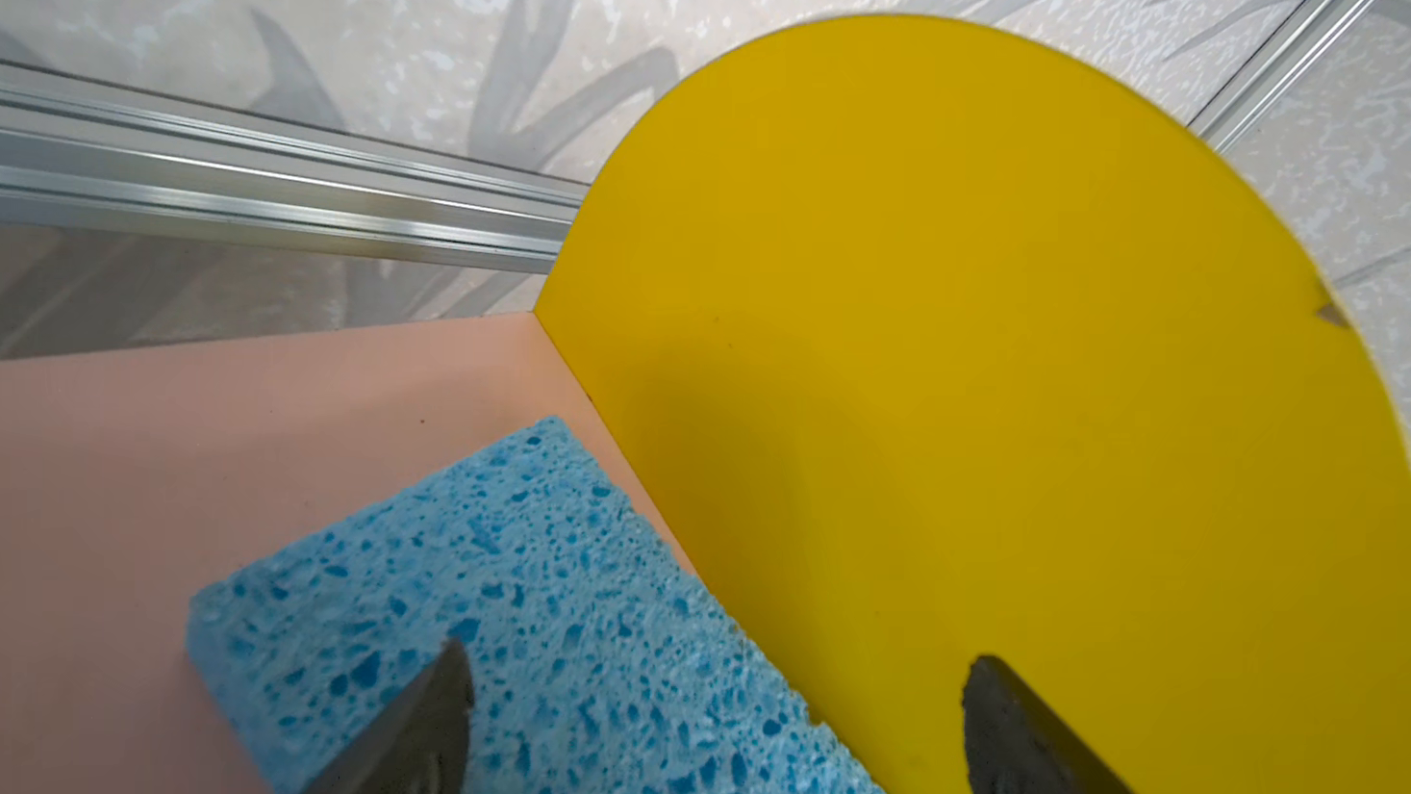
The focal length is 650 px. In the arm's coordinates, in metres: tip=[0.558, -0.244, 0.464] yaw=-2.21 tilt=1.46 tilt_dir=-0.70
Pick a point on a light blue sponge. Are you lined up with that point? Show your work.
Light blue sponge: at (658, 781)
Where the gripper would land, going straight down: (624, 786)
Error right in the picture ≈ 0.006 m
Error up in the picture ≈ 0.002 m
Picture right, in the arm's axes = (cos(yaw), sin(yaw)) = (cos(-2.21), sin(-2.21)) = (-0.597, -0.803)
Picture up, in the arm's axes = (-sin(yaw), cos(yaw)) = (0.803, -0.597)
Move = error right * picture right + error up * picture up = 0.006 * (-0.597, -0.803) + 0.002 * (0.803, -0.597) = (-0.002, -0.006) m
Target = tip + move = (0.558, -0.244) + (-0.002, -0.006) = (0.556, -0.250) m
Length of the move = sqrt((-0.002)^2 + (-0.006)^2) = 0.006 m
Lined up (within 0.02 m)? 0.006 < 0.02, so yes
